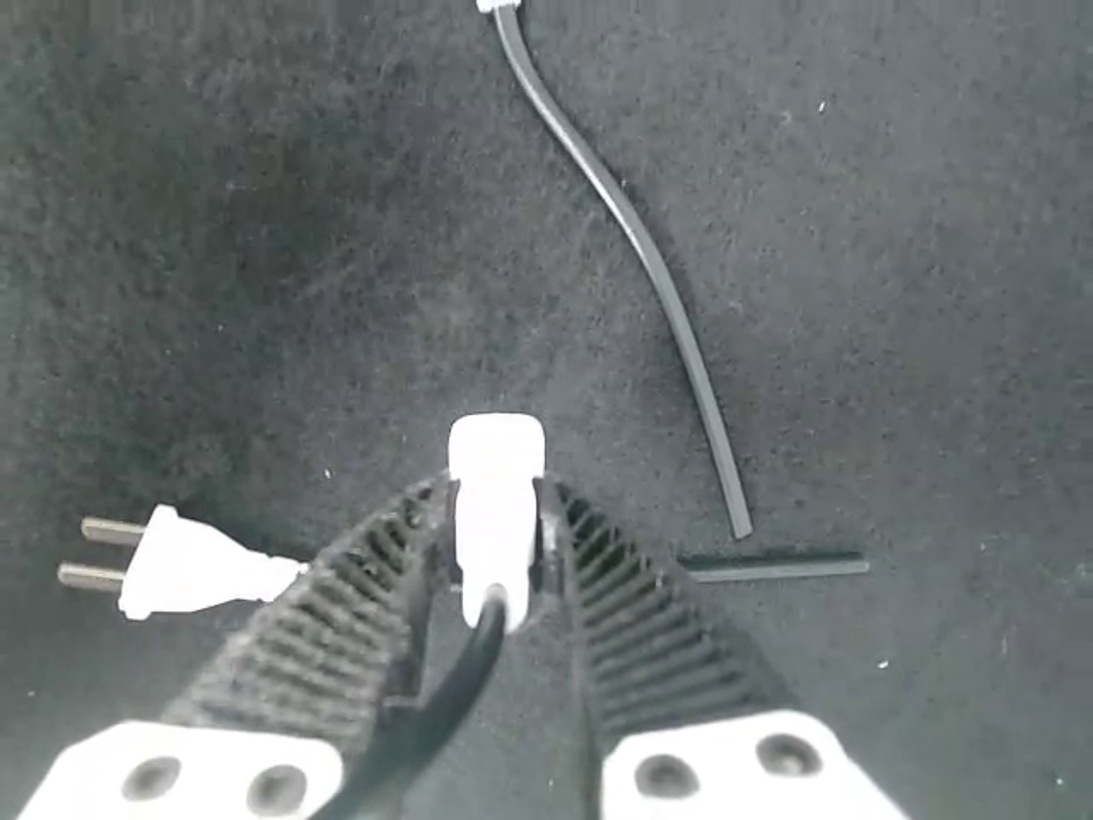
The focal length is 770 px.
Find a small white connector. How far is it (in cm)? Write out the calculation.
Position in the image: (188, 568)
Edge pixels: (164, 611), (201, 523)
Apparent size = sqrt((201 - 164)^2 + (611 - 523)^2) = 95 px
Actual size ≈ 2.1 cm
Distance = focal length * actual size / apparent size = 770 * 2.1 / 95 = 17.0 cm
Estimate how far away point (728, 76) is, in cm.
16.4
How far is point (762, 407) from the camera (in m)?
0.177
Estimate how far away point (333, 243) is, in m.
0.172
